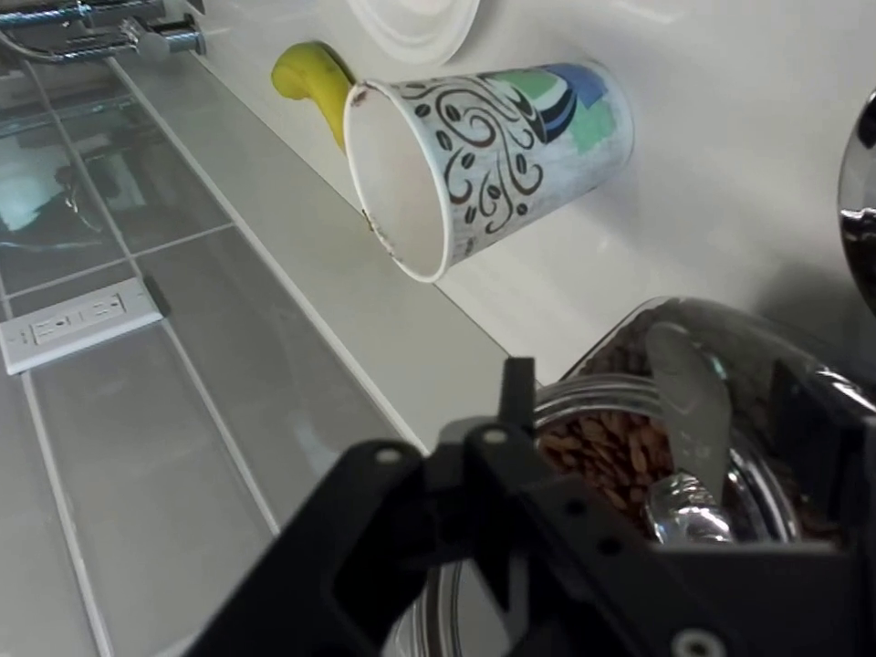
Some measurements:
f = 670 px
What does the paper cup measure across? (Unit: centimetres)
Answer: 7.1 cm.
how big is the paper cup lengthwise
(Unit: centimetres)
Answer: 13.0 cm.
